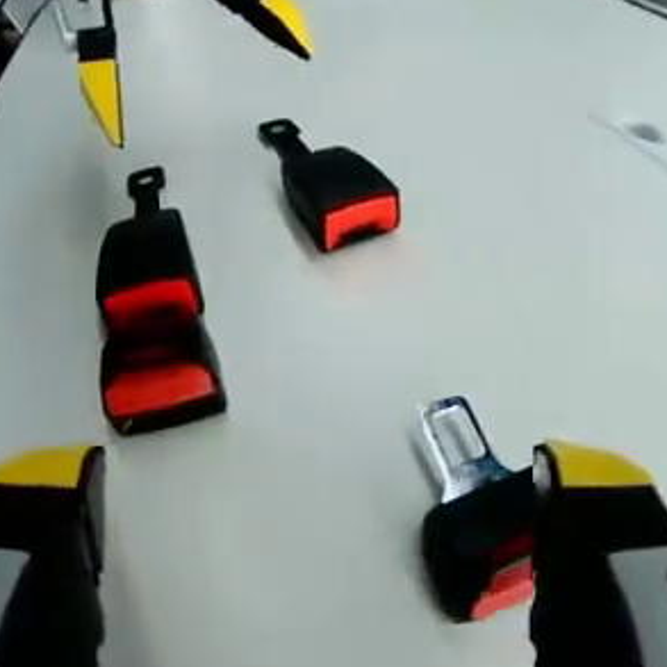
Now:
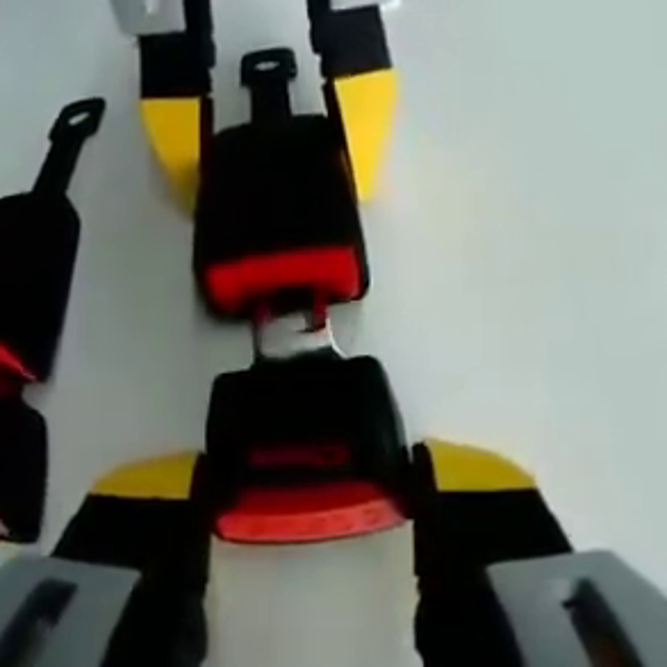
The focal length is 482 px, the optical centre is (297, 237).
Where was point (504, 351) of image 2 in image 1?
[470, 247]
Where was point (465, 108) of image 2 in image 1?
[406, 142]
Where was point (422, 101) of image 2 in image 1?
[379, 143]
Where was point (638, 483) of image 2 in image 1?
[575, 292]
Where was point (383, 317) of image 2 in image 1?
[399, 244]
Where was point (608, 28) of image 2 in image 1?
[486, 80]
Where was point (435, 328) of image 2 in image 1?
[429, 244]
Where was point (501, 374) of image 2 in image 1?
[473, 256]
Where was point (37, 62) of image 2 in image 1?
[77, 152]
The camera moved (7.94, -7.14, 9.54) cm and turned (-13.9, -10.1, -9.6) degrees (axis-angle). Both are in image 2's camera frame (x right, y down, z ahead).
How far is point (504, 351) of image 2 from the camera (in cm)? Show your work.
In image 1: (470, 247)
Lens distortion: too large to triangulate
Depth by eye ~ 14.1 cm
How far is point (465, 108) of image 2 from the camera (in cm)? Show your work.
In image 1: (406, 142)
Lens distortion: too large to triangulate
Depth by eye ~ 21.0 cm
